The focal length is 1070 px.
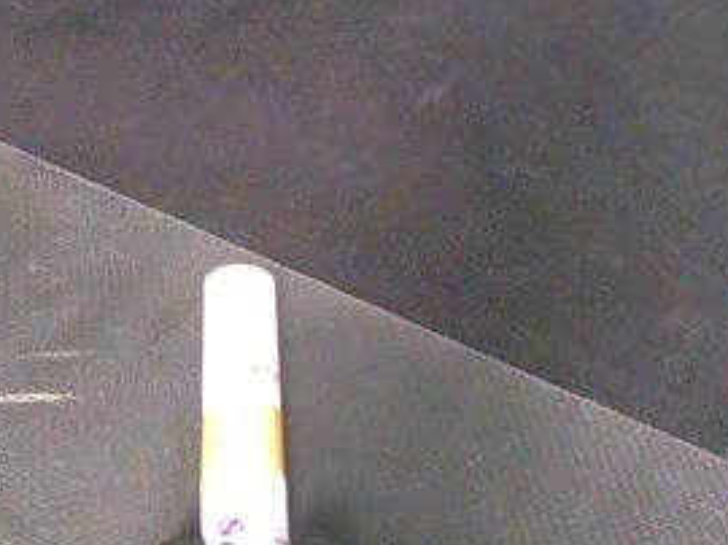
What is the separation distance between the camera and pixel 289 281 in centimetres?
22.2

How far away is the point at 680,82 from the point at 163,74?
0.126 m

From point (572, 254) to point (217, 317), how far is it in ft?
0.260

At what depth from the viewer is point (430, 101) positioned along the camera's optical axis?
25.6cm

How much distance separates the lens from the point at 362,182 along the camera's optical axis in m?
0.240

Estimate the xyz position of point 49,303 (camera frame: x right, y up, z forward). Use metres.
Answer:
(-0.064, -0.006, 0.210)

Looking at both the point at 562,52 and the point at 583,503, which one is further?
the point at 562,52

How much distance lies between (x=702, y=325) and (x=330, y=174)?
0.084m

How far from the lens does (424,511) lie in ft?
0.650

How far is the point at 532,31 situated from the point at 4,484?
0.556ft

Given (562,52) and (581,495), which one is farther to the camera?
(562,52)

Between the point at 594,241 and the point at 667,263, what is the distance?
16 mm

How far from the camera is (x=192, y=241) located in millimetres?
224

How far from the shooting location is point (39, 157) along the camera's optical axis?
229 millimetres

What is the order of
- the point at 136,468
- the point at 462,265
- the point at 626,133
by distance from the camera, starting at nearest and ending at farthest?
1. the point at 136,468
2. the point at 462,265
3. the point at 626,133

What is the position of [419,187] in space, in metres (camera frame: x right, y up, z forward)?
(0.012, 0.019, 0.241)

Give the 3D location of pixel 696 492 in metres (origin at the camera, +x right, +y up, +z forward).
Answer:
(0.061, -0.041, 0.209)

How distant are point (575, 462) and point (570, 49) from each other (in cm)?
11.1

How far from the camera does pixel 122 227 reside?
223 millimetres

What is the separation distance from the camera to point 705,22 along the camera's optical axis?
0.929 feet

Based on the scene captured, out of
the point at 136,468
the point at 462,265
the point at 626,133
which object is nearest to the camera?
the point at 136,468

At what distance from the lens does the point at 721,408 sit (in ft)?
0.726

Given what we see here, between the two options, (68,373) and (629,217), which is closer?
(68,373)
